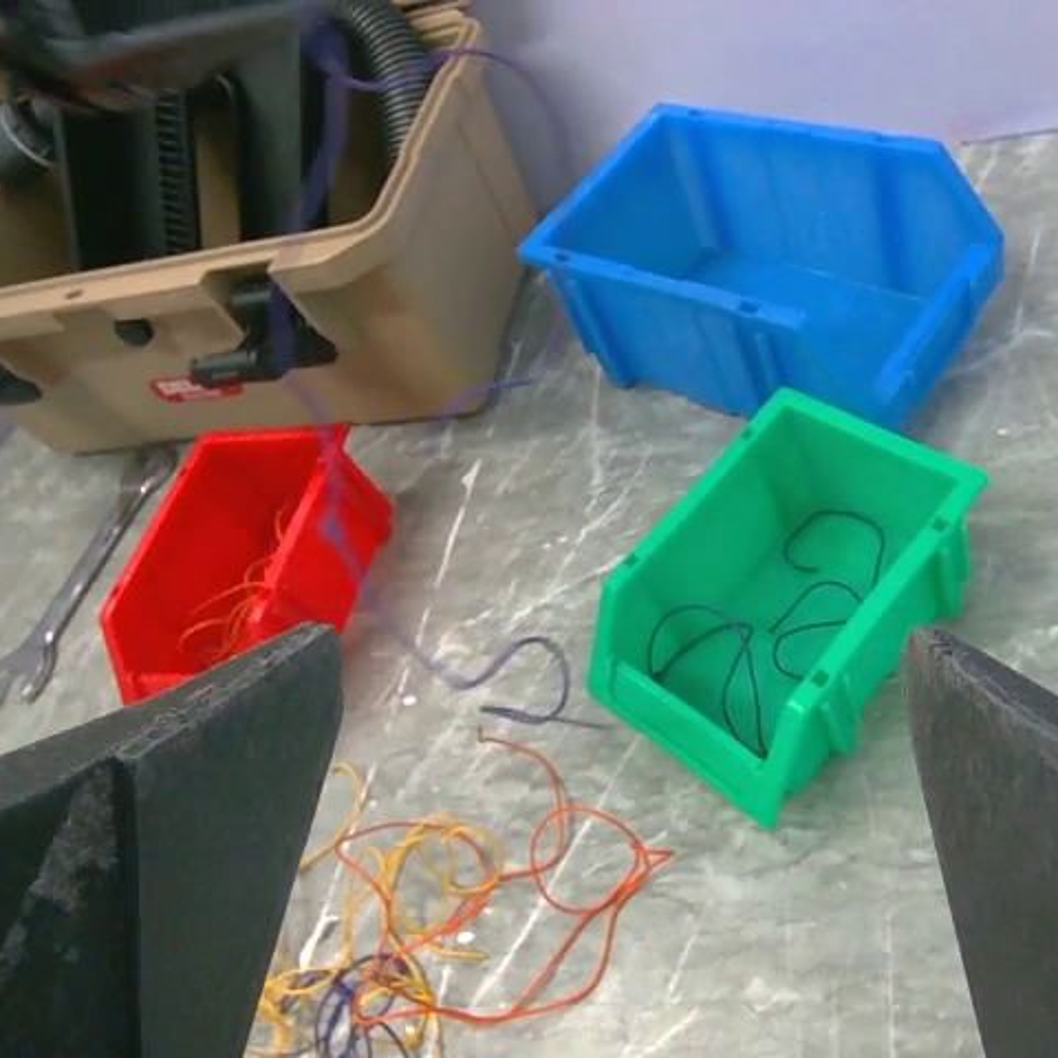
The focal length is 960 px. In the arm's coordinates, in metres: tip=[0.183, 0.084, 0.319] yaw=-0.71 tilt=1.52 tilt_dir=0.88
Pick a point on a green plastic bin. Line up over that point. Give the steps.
Green plastic bin: pixel (807, 556)
Where the gripper would land: (877, 1011)
Gap right in the image ~ -0.007 m
Gap up in the image ~ 0.223 m
Image right, in the arm's axes = (cos(yaw), sin(yaw)) = (cos(-0.71), sin(-0.71)) = (0.758, -0.652)
Image up, in the arm's axes = (-sin(yaw), cos(yaw)) = (0.652, 0.758)
Move = gap right * image right + gap up * image up = -0.007 * (0.758, -0.652) + 0.223 * (0.652, 0.758) = (0.140, 0.174) m
Target = tip + move = (0.183, 0.084) + (0.140, 0.174) = (0.323, 0.258) m
Length of the move = sqrt(0.140**2 + 0.174**2) = 0.223 m
Already lined up (within 0.02 m)? 0.223 >= 0.02, so no
